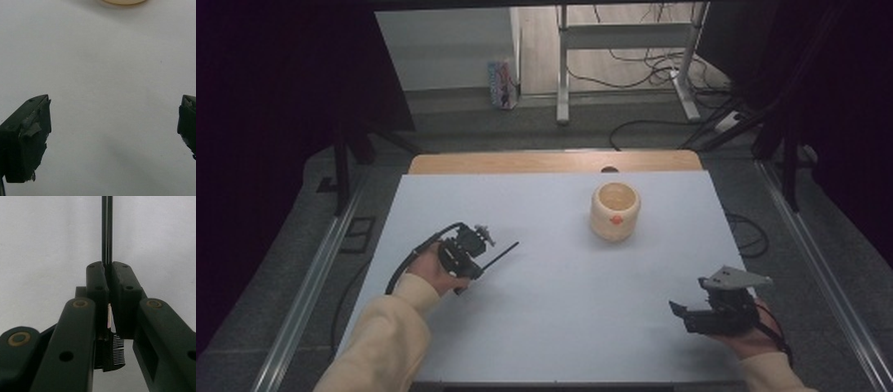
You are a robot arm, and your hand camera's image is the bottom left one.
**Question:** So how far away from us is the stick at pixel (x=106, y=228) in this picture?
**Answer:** ~10 cm.

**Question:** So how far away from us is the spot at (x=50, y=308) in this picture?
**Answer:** ~14 cm.

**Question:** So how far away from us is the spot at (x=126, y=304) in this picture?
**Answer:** ~8 cm.

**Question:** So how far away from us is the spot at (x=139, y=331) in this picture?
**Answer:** ~8 cm.

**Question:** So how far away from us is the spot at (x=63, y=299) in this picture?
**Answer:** ~14 cm.

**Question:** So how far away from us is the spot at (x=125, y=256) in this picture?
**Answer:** ~13 cm.

